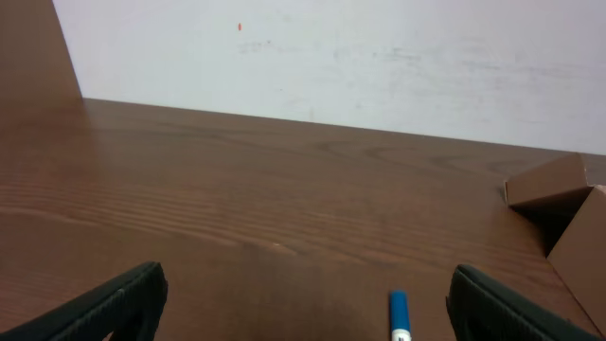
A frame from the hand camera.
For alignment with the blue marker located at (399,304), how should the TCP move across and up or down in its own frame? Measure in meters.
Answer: Right 0.083 meters, down 0.152 meters.
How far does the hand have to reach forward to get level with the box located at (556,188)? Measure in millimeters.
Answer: Around 226 millimeters.
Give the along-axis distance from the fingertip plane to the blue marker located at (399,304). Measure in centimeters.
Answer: Around 12.0 centimeters.
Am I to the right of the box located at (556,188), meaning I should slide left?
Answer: No.
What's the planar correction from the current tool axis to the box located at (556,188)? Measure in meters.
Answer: Right 0.280 meters, down 0.095 meters.
